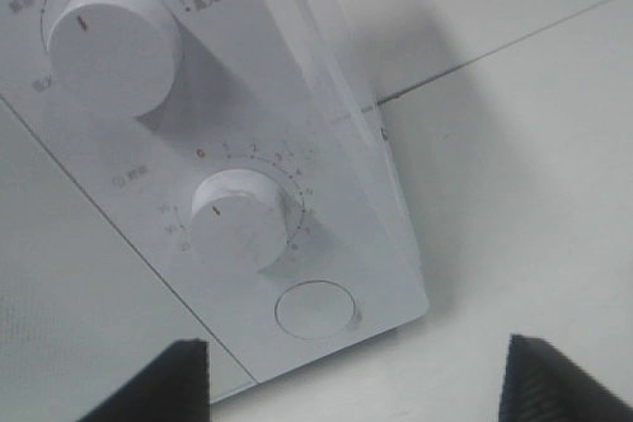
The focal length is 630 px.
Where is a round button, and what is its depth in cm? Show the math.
Pixel: (319, 310)
Edges: (275, 310), (357, 310)
Size in the image = 357 − 275 = 82 px
Real size ≈ 3.7 cm
Distance = focal length × real size ÷ size in the image = 630 × 3.7 ÷ 82 = 28.4 cm
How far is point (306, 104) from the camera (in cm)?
22.5
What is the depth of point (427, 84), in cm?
49.3
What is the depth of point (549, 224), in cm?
32.6
